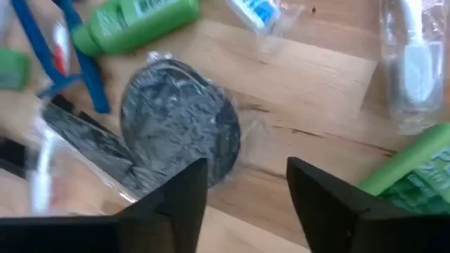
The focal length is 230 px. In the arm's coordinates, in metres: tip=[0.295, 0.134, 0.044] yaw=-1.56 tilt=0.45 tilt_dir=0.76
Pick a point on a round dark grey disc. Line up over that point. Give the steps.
Round dark grey disc: at (180, 123)
Going straight down, the gripper lands at: (268, 149)
Gap right in the picture ≈ -0.052 m
Gap up in the picture ≈ 0.019 m
Picture right, in the arm's axes = (cos(yaw), sin(yaw)) = (cos(-1.56), sin(-1.56)) = (0.011, -1.000)
Picture up, in the arm's axes = (-sin(yaw), cos(yaw)) = (1.000, 0.011)
Move = gap right · picture right + gap up · picture up = -0.052 · (0.011, -1.000) + 0.019 · (1.000, 0.011) = (0.018, 0.052) m
New position = tip + move = (0.295, 0.134) + (0.018, 0.052) = (0.313, 0.186) m
Length of the move = √(0.018² + 0.052²) = 0.055 m
Already lined up (within 0.02 m)? 0.055 ≥ 0.02, so no
